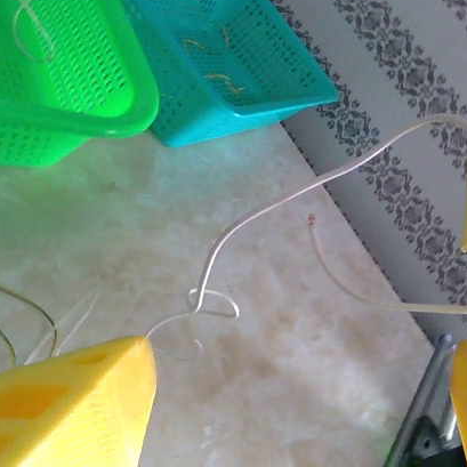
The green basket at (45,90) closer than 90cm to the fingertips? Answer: yep
